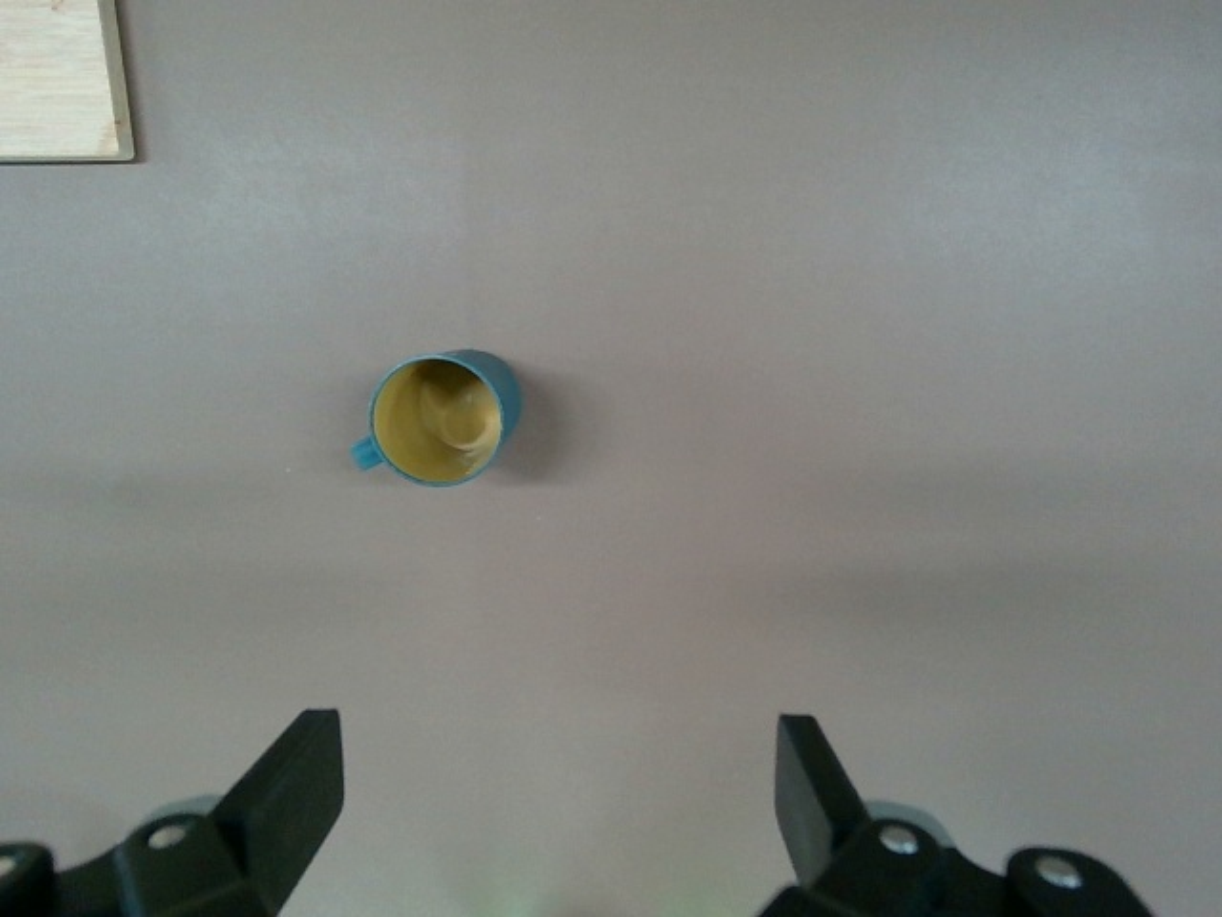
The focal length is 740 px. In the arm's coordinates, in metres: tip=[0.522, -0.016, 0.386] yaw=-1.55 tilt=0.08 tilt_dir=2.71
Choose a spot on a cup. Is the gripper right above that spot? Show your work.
Cup: at (445, 419)
Spot straight below the gripper: (614, 442)
Gap right in the picture ~ -0.124 m
Gap up in the picture ~ 0.020 m
Picture right, in the arm's axes = (cos(yaw), sin(yaw)) = (cos(-1.55), sin(-1.55)) = (0.021, -1.000)
Picture up, in the arm's axes = (-sin(yaw), cos(yaw)) = (1.000, 0.021)
Move = gap right * picture right + gap up * picture up = -0.124 * (0.021, -1.000) + 0.020 * (1.000, 0.021) = (0.017, 0.124) m
New position = tip + move = (0.522, -0.016) + (0.017, 0.124) = (0.539, 0.108) m
Length of the move = sqrt(0.017**2 + 0.124**2) = 0.125 m
Lined up (within 0.02 m)? 0.125 >= 0.02, so no
